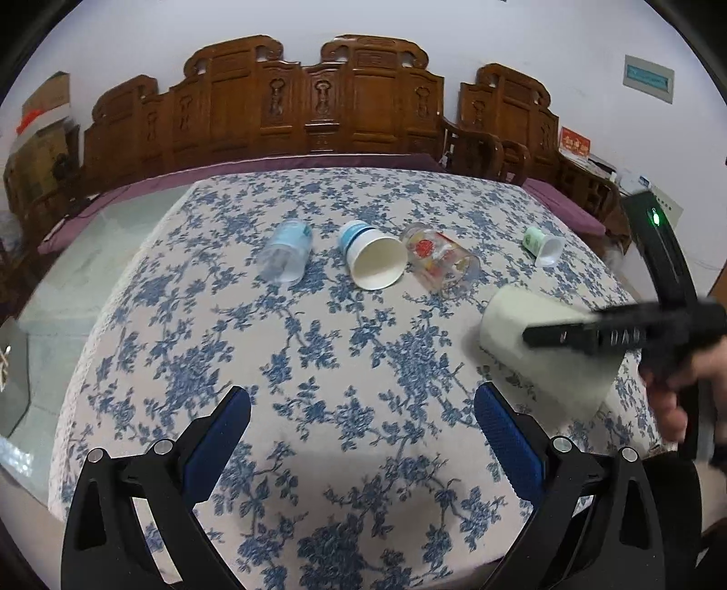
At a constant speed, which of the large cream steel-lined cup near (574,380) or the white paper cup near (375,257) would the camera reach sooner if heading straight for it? the large cream steel-lined cup
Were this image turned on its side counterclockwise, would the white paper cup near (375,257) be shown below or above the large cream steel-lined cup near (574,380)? below
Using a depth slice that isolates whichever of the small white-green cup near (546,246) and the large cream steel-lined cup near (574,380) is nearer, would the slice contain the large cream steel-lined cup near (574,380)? yes
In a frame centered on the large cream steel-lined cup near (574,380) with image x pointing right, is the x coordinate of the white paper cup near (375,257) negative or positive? negative
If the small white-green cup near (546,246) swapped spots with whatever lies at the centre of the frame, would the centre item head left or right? right
